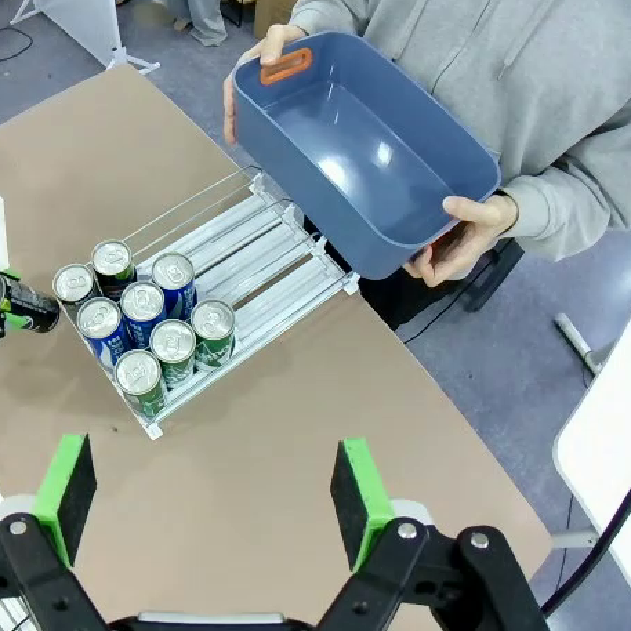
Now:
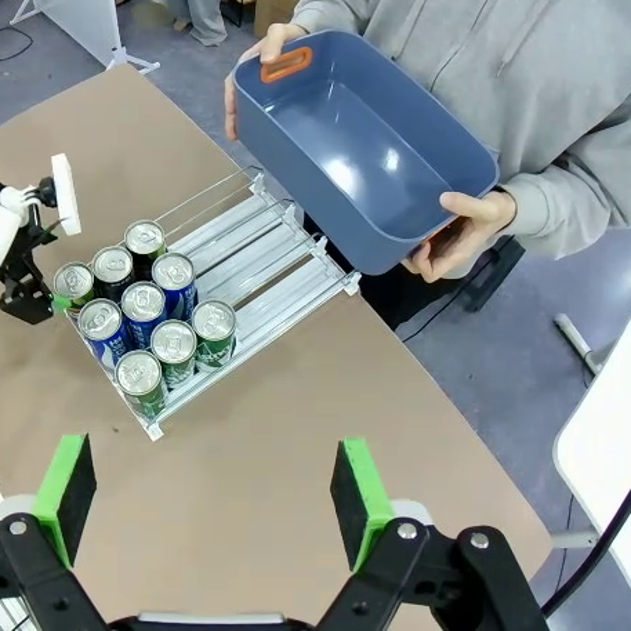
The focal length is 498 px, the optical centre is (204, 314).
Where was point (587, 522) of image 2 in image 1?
[587, 522]
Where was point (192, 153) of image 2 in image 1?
[192, 153]
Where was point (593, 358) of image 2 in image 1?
[592, 358]
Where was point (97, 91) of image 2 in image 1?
[96, 92]
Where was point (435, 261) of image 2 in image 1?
[437, 265]
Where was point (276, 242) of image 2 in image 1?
[276, 241]
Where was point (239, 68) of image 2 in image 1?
[239, 69]
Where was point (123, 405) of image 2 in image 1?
[122, 404]
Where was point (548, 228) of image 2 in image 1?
[549, 231]
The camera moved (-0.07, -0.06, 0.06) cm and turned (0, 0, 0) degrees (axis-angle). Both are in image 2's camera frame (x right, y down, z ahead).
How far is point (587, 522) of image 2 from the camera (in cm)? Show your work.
Same point in image 1: (587, 522)
Lens distortion: too large to triangulate
Estimated depth: about 138.6 cm
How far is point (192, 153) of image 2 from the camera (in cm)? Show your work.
Same point in image 1: (192, 153)
Lens distortion: small
With the camera's turn undone = (192, 153) rotated by (0, 0, 0) degrees = (192, 153)
Shift in x = 192 - 192 = 0 px, too small to triangulate
Estimated depth: about 83.9 cm
